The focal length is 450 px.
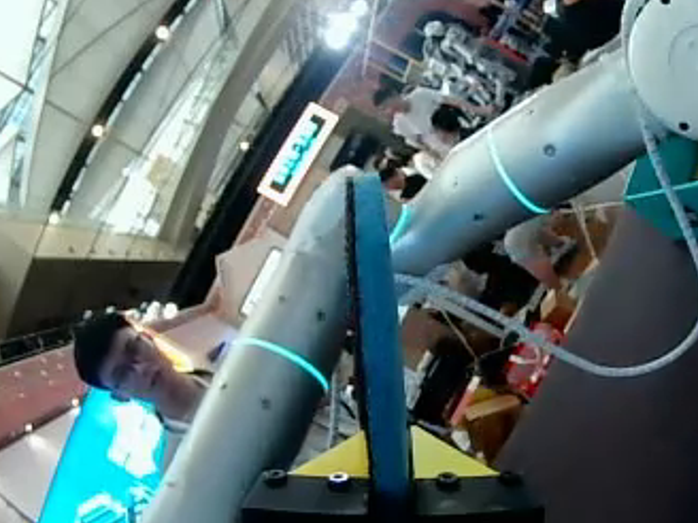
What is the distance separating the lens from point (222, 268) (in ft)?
26.759

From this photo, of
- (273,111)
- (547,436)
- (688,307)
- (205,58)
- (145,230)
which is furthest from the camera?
(273,111)

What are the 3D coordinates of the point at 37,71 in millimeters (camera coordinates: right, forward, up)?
(-3531, 3763, 2088)

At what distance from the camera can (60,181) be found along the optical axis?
4868mm

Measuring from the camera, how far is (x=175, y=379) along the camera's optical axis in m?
1.038

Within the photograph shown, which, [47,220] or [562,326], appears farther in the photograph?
[47,220]

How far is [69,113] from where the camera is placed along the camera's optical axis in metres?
4.557

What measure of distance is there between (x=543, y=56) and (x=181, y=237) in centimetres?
629.3

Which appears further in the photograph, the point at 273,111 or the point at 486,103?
the point at 273,111

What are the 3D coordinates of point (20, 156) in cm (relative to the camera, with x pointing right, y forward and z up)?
(-385.4, 406.7, 120.6)

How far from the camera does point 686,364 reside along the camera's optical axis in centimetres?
50.2

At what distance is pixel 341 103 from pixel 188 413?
23.639 feet

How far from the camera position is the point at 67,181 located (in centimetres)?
497.1

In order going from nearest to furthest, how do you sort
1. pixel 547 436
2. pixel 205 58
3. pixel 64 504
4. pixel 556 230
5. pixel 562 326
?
pixel 547 436
pixel 64 504
pixel 562 326
pixel 556 230
pixel 205 58

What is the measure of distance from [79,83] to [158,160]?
205.9cm

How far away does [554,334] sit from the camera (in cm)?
177.3

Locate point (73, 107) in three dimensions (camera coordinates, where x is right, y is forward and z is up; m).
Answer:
(-3.471, 4.572, 1.892)

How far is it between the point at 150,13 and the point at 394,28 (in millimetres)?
3743

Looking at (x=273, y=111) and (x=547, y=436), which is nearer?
(x=547, y=436)

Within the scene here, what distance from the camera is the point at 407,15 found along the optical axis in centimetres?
621.9

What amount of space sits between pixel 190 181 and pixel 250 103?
1724 millimetres

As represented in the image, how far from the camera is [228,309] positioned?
814.6 centimetres

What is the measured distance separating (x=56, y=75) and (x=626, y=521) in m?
5.837
